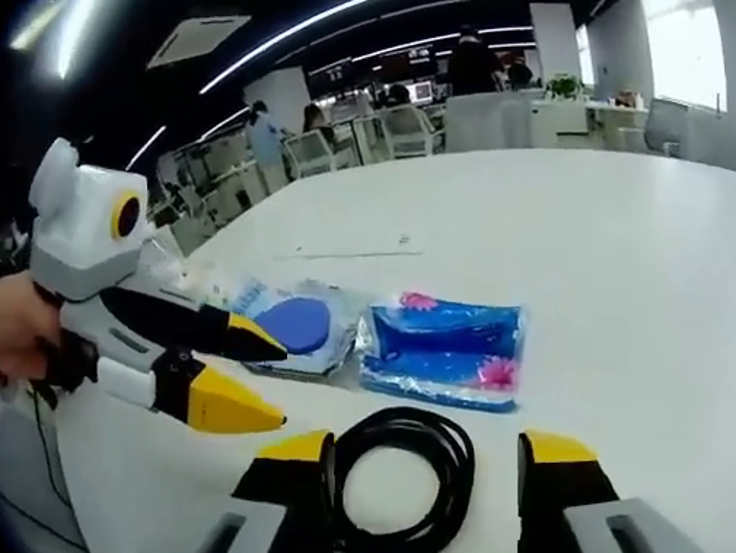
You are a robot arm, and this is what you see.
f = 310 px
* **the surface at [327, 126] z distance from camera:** 288 centimetres
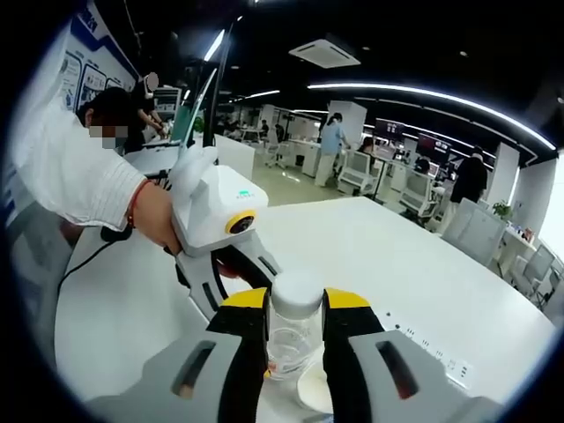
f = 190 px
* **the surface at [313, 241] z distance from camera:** 47 centimetres
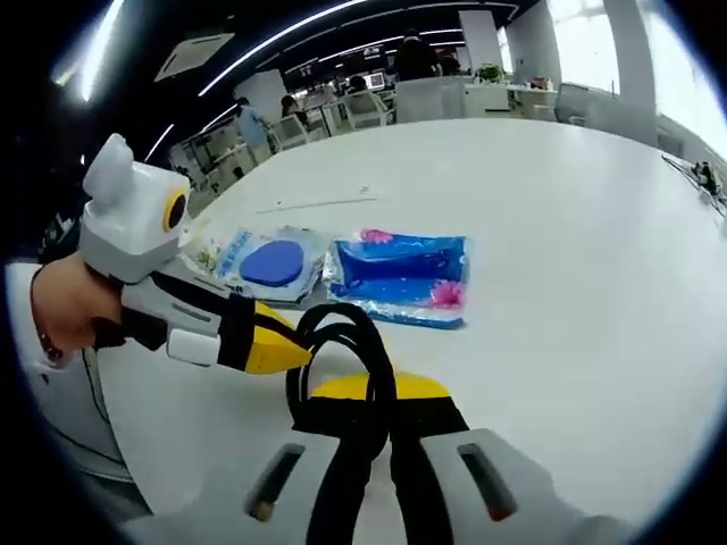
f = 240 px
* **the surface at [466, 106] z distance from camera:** 109 centimetres
